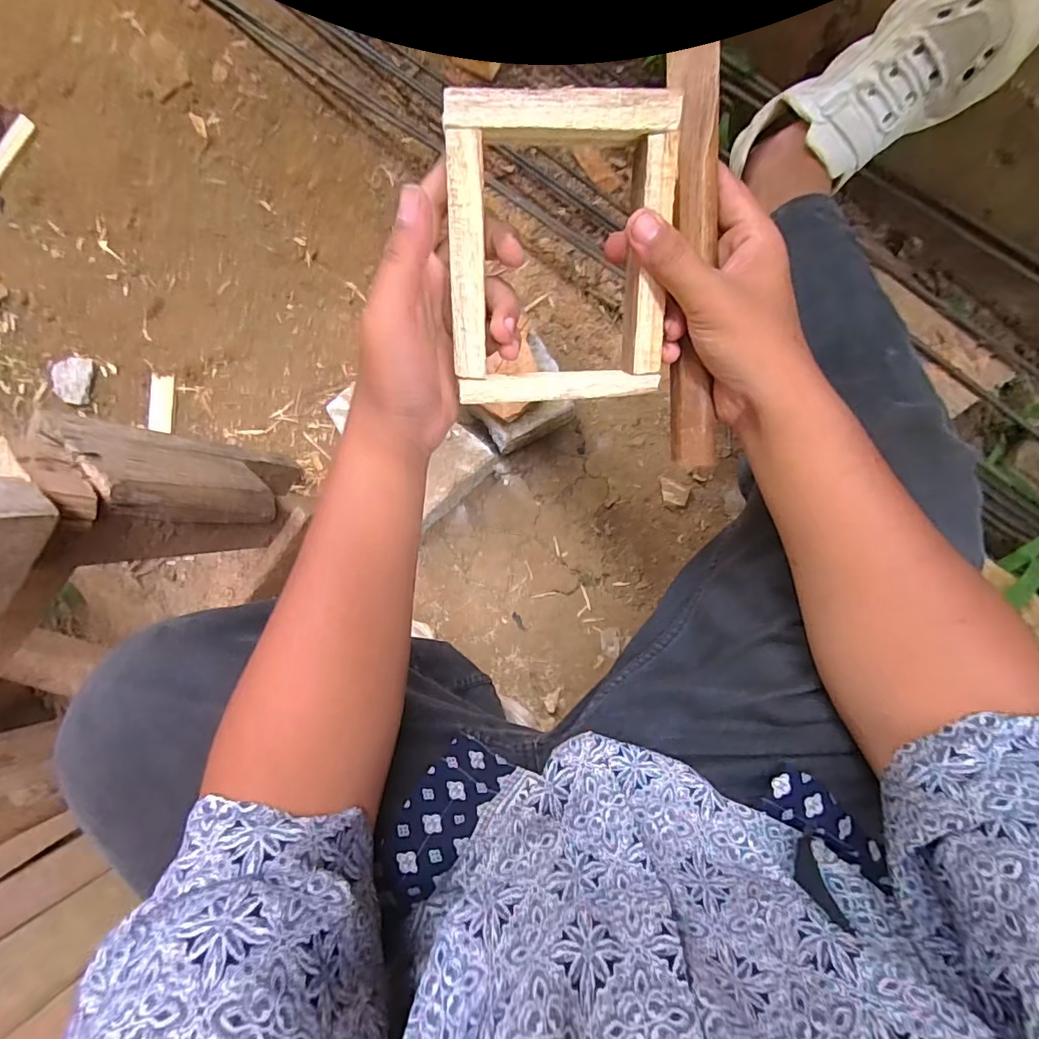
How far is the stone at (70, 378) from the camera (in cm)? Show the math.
Endpoints: (75, 355), (75, 407)
True span ≈ 8.3 cm
Span in pixels = 407 - 355 = 52 px
Focal length ≈ 500 px
Depth = focal length * true span / span in pixels = 500 * 8.3 / 52 = 79.8 cm
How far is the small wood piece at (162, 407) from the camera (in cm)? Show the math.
Endpoints: (163, 375), (160, 432)
True span ≈ 9.1 cm
Span in pixels = sqrt((163 - 160)^2 + (432 - 375)^2) = 57 px
Depth = focal length * true span / span in pixels = 500 * 9.1 / 57 = 79.8 cm
